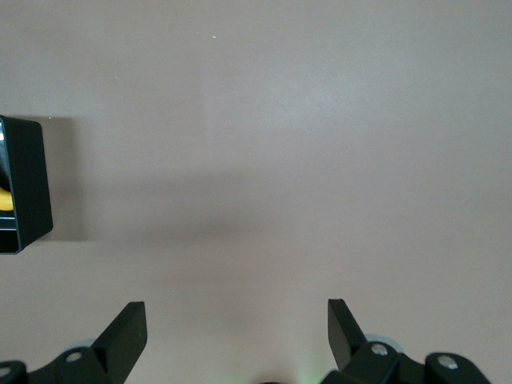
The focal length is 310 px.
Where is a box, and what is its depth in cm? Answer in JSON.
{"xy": [25, 185], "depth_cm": 54.0}
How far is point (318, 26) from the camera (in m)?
0.557
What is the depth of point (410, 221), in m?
0.621
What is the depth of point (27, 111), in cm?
59.9
